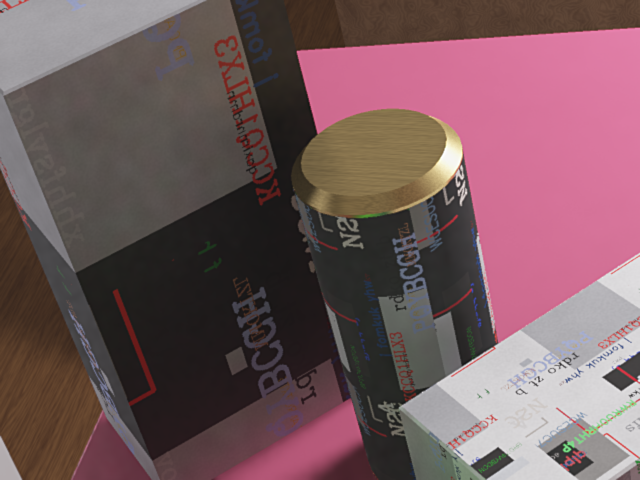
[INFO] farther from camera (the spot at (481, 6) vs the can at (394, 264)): The spot at (481, 6)
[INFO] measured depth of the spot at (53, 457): 1950 mm
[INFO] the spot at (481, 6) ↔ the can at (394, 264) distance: 994 mm
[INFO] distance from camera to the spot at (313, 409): 540 mm
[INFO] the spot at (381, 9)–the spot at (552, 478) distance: 1062 mm
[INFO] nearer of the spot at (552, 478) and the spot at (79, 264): The spot at (552, 478)
